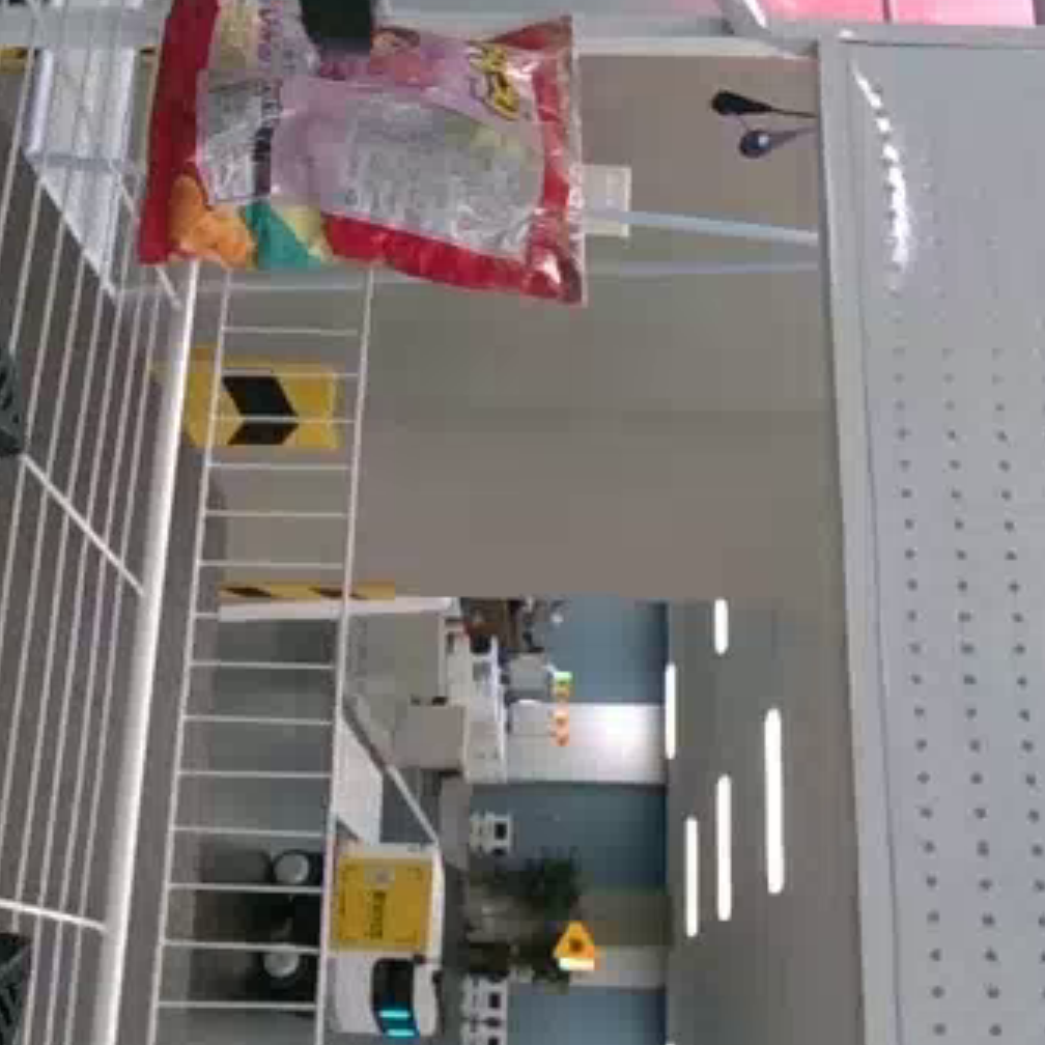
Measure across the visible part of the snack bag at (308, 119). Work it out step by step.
True size ≈ 21.1 cm
Endpoints: (154, 106), (575, 144)
Size in the image = √((575 - 154)² + (144 - 106)²) = 423 px
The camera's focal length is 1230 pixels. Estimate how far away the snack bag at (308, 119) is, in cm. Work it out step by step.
Depth = focal length × true size / size in the image = 1230 × 21.1 / 423 = 61.4 cm
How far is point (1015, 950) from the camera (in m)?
0.550
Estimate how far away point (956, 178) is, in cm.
65.3
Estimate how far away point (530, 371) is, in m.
1.760
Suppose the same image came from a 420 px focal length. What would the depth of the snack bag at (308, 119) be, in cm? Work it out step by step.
Depth = focal length × true size / size in the image = 420 × 21.1 / 423 = 21.0 cm
